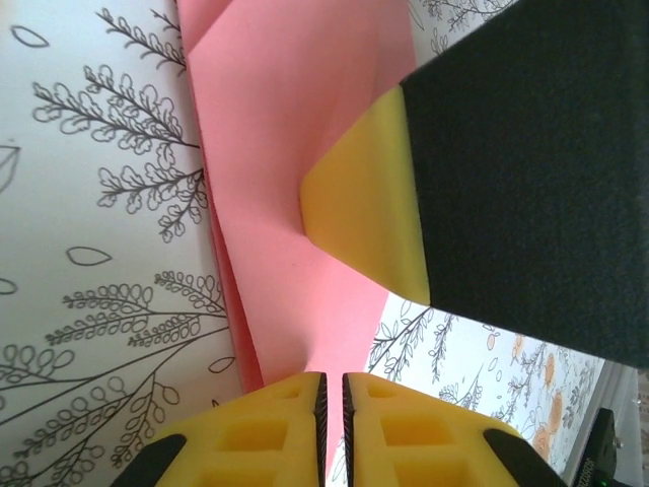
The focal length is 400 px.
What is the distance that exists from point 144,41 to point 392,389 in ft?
0.28

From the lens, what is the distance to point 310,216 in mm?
95

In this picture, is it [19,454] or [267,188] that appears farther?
[267,188]

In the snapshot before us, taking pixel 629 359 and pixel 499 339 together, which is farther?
pixel 499 339

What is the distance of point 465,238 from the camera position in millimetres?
61

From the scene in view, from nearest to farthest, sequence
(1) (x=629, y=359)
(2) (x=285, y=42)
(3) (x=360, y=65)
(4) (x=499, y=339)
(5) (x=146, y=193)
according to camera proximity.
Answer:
(1) (x=629, y=359)
(5) (x=146, y=193)
(2) (x=285, y=42)
(3) (x=360, y=65)
(4) (x=499, y=339)

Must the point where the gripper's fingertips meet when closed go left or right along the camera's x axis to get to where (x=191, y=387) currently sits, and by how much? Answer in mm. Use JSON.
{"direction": "left", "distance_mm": 31}

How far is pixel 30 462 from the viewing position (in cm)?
6.5

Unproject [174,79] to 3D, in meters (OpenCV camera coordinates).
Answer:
(-0.032, -0.034, 0.081)

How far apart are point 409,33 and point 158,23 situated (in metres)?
0.10

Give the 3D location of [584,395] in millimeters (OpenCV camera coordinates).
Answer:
(225, 132, 343)

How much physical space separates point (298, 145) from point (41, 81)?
0.185 feet

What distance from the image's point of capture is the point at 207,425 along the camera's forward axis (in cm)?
6.6

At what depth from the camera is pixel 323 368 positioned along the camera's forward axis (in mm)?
113

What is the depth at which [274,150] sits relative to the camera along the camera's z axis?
9.9 cm

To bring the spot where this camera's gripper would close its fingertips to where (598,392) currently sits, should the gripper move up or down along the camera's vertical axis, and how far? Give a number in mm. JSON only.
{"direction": "down", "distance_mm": 110}

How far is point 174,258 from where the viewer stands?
8.2cm

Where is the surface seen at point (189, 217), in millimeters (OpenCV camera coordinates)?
(-30, -6, 84)

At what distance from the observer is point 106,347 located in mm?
73

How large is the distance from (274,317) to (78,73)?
6.5cm

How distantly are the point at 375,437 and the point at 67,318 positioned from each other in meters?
0.06

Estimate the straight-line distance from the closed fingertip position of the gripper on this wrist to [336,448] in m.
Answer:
0.04

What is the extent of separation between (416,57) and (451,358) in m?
0.12

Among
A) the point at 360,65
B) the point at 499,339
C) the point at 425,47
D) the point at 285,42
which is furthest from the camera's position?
the point at 499,339

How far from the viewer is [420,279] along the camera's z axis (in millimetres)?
65

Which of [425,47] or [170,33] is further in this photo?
[425,47]

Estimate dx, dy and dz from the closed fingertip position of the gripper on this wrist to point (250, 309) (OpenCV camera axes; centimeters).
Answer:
(-2.0, -1.9, 0.1)
